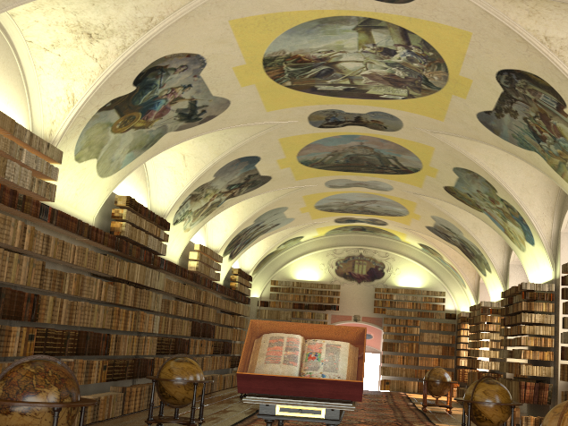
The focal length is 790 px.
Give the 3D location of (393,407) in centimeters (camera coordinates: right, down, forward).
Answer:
(353, 628, 2558)

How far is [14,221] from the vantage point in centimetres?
1272

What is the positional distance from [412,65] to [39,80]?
704 cm

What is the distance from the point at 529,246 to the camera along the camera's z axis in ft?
74.4

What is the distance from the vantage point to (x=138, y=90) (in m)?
15.2

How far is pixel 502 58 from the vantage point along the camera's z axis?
13.8 meters

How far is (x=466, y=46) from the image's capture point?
1398 cm

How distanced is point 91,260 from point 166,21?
213 inches

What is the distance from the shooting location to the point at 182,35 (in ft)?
45.7

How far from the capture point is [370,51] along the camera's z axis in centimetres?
1538

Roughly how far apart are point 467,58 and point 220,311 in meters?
21.2

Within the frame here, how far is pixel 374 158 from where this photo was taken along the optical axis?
2391 cm

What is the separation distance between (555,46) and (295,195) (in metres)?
17.0

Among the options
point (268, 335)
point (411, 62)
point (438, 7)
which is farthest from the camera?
point (411, 62)

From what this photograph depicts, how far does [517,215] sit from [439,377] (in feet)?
20.6

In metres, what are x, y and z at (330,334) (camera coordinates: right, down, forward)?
(0.49, 1.27, 8.33)

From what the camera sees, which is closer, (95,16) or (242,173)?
(95,16)

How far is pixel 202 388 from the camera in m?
15.4

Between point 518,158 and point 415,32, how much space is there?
6.98 meters

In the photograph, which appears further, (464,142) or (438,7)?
(464,142)

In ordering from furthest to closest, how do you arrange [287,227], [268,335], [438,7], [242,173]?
1. [287,227]
2. [242,173]
3. [438,7]
4. [268,335]

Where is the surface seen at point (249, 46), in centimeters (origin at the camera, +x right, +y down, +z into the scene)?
(-66, -316, 1504)

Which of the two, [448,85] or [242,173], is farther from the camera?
[242,173]
